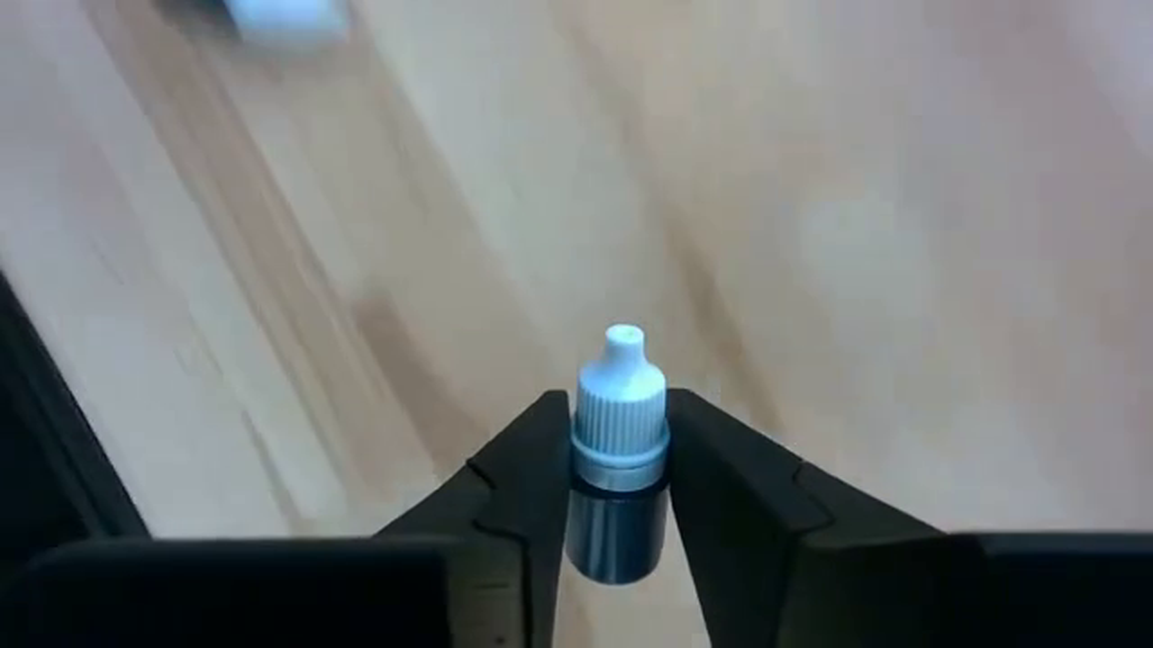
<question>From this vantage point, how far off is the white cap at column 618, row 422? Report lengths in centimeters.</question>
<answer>9.5 centimeters</answer>
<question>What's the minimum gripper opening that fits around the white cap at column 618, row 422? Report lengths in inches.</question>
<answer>0.6 inches</answer>
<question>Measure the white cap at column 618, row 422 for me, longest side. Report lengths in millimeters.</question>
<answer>28 millimeters</answer>
